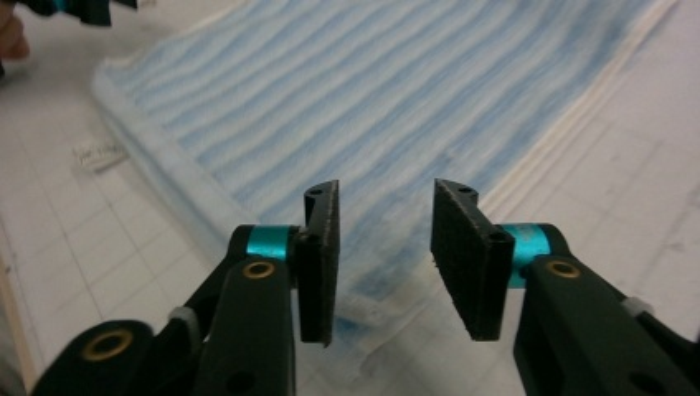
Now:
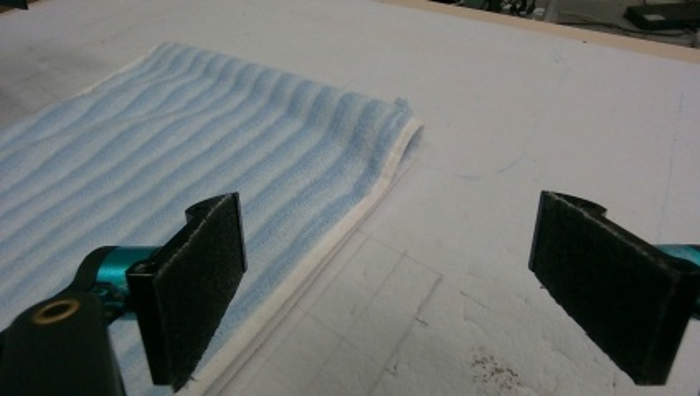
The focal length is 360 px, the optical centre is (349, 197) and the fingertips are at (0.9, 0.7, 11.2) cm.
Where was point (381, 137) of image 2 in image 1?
[618, 17]
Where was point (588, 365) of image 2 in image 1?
out of view
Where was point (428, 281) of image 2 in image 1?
[696, 167]
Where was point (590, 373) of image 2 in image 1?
out of view
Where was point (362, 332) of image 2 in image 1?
[628, 209]
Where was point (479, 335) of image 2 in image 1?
out of view
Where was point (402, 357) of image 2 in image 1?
[685, 235]
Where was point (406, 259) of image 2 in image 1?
[665, 147]
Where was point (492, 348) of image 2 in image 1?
out of view
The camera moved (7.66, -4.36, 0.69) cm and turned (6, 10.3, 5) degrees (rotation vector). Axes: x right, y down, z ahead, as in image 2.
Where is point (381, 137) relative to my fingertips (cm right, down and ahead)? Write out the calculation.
Match in image 1: (618, 17)
Lens distortion: small
With the camera's turn undone = (618, 17) rotated by (-6, -10.3, -5) degrees = (507, 60)
Disparity in x = 507 − 381 = 126 px
Pixels from centre = 507 − 349 = 158 px
Depth = (focal length × move right − pixels from centre × move ahead) / disparity = (360 × 7.66 − 158 × 0.69) / 126 = (2757.6 − 109.02) / 126 = 2648.58 / 126 = 21.0 cm
Right of the camera = (x − centre x) × depth / focal length = (381 − 349) × 21.0 / 360 = 1.9 cm
Down from the camera = (y − centre y) × depth / focal length = (137 − 197) × 21.0 / 360 = -3.5 cm
From the fingertips = (right, down, depth) − fingertips = (1.9, -3.5, 21.0) − (0.9, 0.7, 11.2) = (1.0, -4.2, 9.8) cm
Is that point where the fingertips would close? no
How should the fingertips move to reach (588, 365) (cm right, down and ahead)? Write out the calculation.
Match in image 1: out of view, so can't triangulate
Estimated depth ≈ 13.1 cm
Right of the camera = (x − centre x) × depth / focal length = (588 − 349) × 13.1 / 360 = 8.7 cm
Down from the camera = (y − centre y) × depth / focal length = (365 − 197) × 13.1 / 360 = 6.1 cm
From the fingertips = (right, down, depth) − fingertips = (8.7, 6.1, 13.1) − (0.9, 0.7, 11.2) = (7.8, 5.4, 1.9) cm
Is that point where the fingertips would close? no
